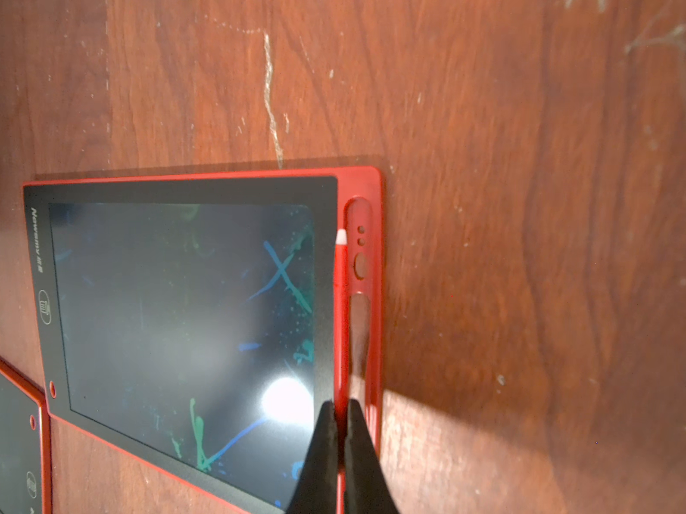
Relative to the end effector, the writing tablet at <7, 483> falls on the left.
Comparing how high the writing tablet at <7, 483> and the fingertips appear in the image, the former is lower.
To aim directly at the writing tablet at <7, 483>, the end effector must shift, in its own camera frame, down.
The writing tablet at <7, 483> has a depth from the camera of 0.23 m.
